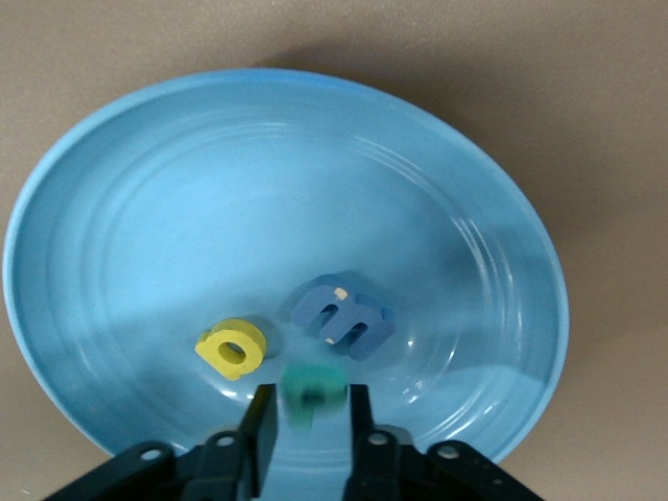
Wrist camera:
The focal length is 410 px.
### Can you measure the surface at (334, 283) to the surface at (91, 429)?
about 124 millimetres

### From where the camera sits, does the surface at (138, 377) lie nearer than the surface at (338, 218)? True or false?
false

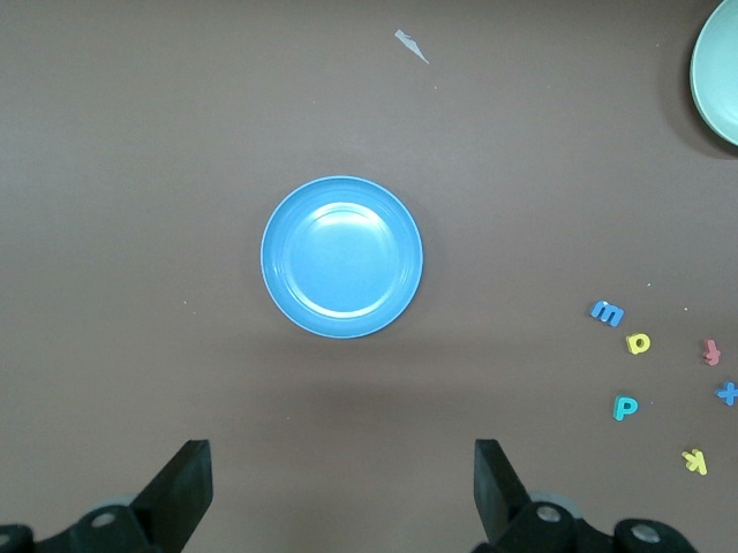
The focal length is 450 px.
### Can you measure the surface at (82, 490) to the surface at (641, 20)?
about 944 millimetres

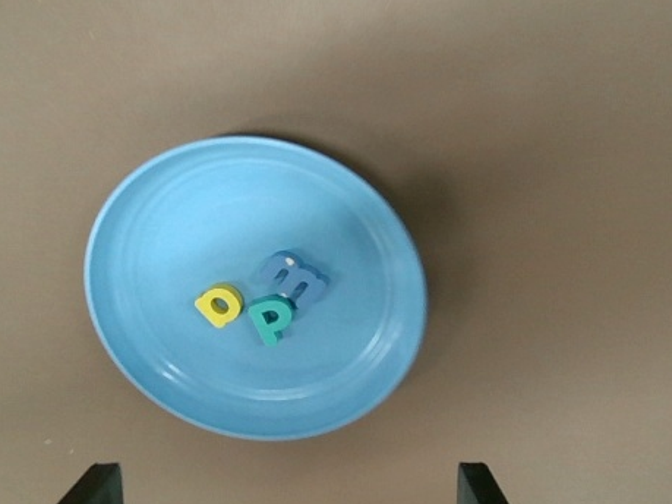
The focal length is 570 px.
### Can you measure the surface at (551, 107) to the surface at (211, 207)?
about 192 millimetres

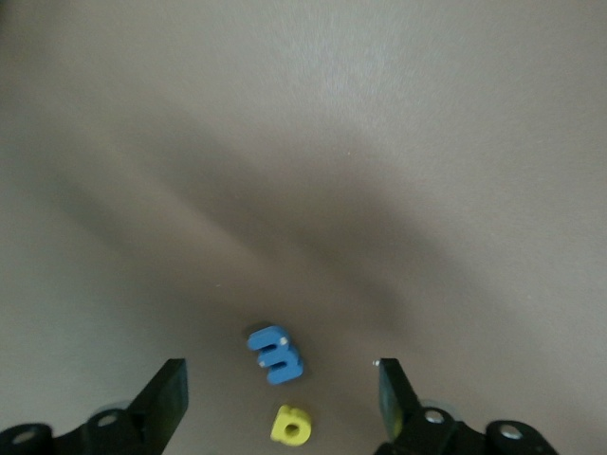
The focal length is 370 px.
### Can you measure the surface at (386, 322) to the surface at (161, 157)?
about 167 millimetres

